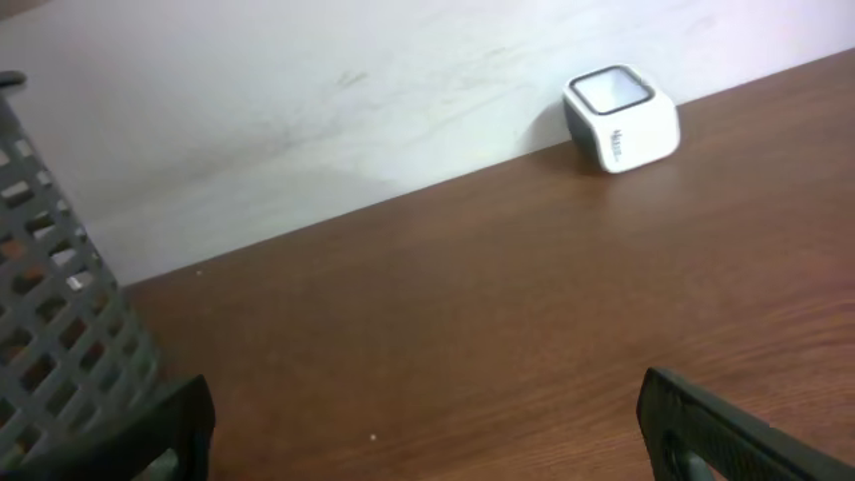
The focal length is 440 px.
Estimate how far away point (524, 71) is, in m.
0.566
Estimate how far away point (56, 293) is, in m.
0.300
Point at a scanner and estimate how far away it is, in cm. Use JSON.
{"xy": [621, 118], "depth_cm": 47.1}
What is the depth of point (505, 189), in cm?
54.7
